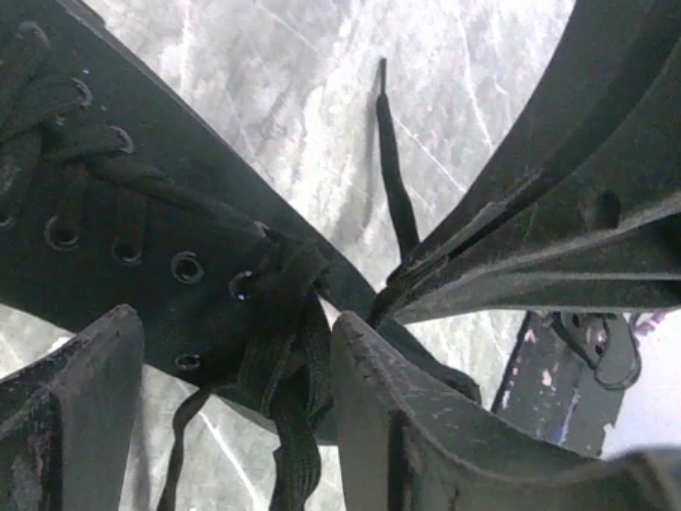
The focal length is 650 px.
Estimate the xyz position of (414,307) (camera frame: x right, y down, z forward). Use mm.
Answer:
(21, 15, 193)

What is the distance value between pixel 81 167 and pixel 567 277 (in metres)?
0.126

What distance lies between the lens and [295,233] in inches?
7.84

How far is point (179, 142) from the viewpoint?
7.38 inches

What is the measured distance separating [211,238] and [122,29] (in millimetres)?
94

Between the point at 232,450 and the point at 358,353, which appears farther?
the point at 232,450

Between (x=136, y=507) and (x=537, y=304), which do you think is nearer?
(x=537, y=304)

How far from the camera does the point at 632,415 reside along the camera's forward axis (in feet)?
1.558

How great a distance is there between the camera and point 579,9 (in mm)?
137

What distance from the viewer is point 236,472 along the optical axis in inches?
9.66

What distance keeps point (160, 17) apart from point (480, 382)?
0.243m

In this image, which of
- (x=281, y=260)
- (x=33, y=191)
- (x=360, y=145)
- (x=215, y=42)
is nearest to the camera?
(x=33, y=191)

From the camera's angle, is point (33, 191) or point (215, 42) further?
point (215, 42)

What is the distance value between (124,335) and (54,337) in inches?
3.47

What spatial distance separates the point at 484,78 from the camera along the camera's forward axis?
357 millimetres

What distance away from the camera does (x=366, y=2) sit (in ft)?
0.963

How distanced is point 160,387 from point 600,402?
316 millimetres

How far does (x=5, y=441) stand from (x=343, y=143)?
0.227m

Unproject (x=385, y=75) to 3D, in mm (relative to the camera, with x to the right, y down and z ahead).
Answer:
(20, -83, 302)

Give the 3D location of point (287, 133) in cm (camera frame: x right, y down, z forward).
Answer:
(-2.2, -5.0, 26.2)

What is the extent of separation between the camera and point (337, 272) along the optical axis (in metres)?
0.212

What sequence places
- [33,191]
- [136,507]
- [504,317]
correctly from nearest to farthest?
1. [33,191]
2. [136,507]
3. [504,317]

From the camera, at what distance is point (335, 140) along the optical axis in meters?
0.281
